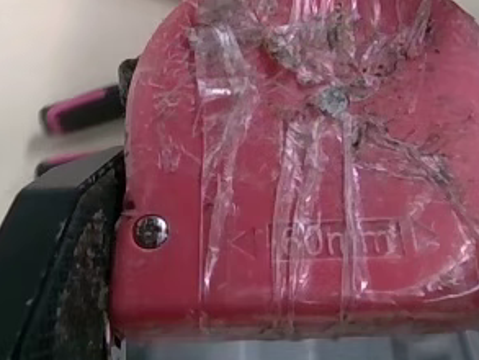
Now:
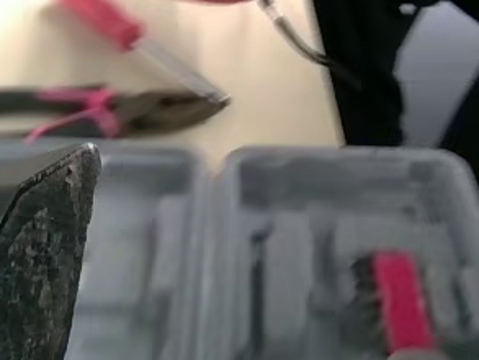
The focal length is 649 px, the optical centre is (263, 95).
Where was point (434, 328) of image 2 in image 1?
out of view
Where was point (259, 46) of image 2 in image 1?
out of view
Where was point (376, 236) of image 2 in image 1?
out of view
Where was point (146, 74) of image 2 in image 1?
hidden
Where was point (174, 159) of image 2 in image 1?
hidden
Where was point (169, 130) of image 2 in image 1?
hidden
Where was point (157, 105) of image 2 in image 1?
hidden
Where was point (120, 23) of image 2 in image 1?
out of view
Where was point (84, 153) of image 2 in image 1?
on the gripper
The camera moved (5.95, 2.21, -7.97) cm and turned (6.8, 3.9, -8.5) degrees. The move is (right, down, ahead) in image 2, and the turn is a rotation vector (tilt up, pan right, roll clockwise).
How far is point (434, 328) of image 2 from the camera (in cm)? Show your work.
Match in image 1: out of view, so can't triangulate
Depth by eye: about 24.4 cm
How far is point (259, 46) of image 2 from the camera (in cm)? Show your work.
Match in image 1: out of view, so can't triangulate
Depth by eye: about 41.2 cm
